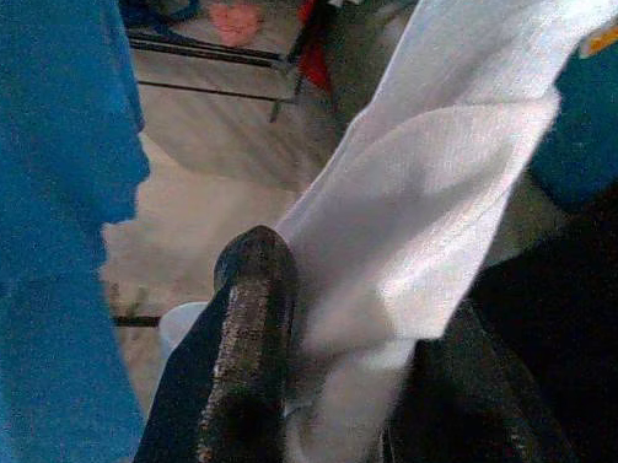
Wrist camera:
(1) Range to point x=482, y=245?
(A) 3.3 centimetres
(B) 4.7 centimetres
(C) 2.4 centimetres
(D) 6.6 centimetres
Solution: D
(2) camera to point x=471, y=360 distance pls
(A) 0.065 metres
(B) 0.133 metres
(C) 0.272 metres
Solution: A
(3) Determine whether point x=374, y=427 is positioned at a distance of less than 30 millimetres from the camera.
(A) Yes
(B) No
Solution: B
